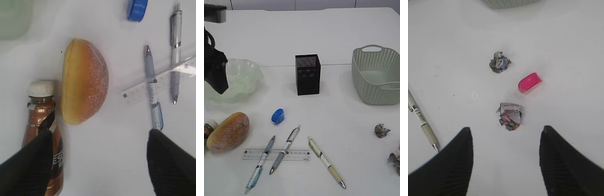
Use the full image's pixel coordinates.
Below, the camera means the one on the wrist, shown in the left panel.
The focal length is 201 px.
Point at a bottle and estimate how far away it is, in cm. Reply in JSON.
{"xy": [43, 118], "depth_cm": 26.4}
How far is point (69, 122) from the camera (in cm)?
27.4
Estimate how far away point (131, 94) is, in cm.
30.2
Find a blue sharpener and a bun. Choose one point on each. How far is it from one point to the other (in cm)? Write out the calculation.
Blue sharpener: pixel (137, 8), depth ≈ 26.1 cm
Bun: pixel (84, 81), depth ≈ 24.4 cm
Offset in the image plane ≈ 11.6 cm
Depth offset = 26.1 - 24.4 = 1.7 cm
Total distance = √(offset in the image plane² + depth offset²) = √(11.6² + 1.7²) = 11.7 cm
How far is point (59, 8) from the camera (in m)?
0.28
